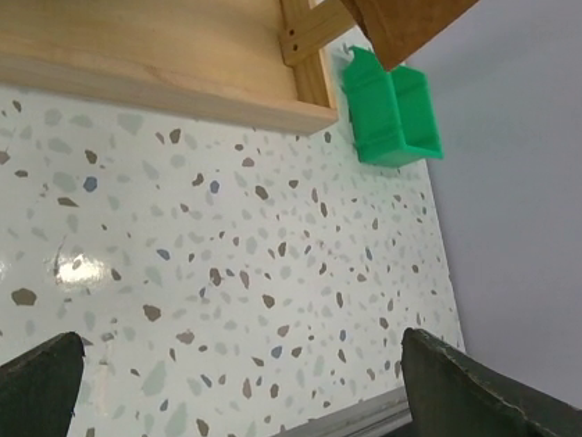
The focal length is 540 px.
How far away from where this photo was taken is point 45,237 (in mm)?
436

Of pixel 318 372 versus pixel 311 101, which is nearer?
pixel 318 372

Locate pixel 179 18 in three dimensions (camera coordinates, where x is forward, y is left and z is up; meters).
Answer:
(0.602, 0.123, 0.220)

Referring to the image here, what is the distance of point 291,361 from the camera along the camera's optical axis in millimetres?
608

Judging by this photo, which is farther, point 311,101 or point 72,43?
point 311,101

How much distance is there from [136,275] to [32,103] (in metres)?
0.173

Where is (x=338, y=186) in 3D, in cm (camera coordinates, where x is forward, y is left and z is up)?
(75.8, -6.5, 4.3)

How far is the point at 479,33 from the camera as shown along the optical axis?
0.930m

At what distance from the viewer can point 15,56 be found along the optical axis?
40.9 centimetres

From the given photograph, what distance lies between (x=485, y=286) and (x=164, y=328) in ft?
1.969

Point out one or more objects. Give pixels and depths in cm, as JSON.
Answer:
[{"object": "green box", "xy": [393, 117], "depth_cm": 77.0}]

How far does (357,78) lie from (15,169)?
52.8cm

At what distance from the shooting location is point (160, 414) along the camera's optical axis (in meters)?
0.471

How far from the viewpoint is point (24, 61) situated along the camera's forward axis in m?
0.418

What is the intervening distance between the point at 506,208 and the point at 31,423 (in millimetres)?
878

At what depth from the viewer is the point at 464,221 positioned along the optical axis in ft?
3.062

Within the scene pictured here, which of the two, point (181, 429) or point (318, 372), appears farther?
point (318, 372)

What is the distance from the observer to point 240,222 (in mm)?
604
